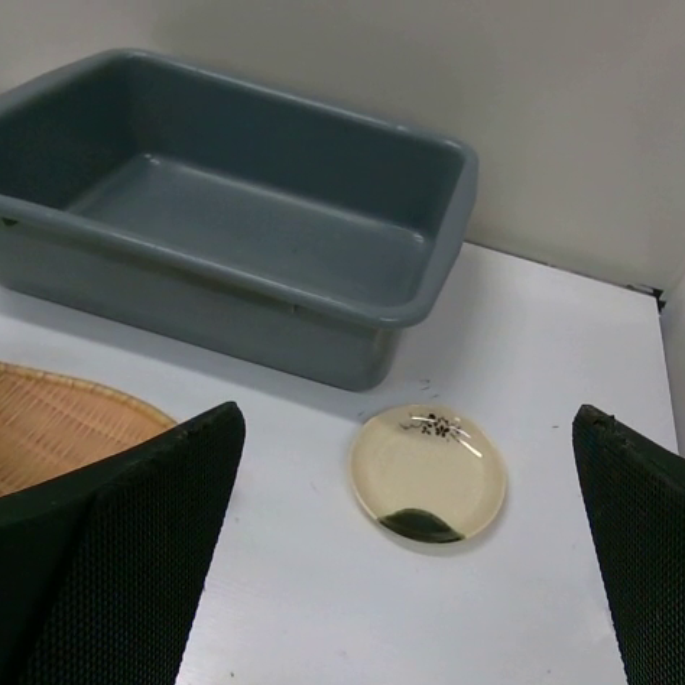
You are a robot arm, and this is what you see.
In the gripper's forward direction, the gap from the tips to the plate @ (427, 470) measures 7 inches.
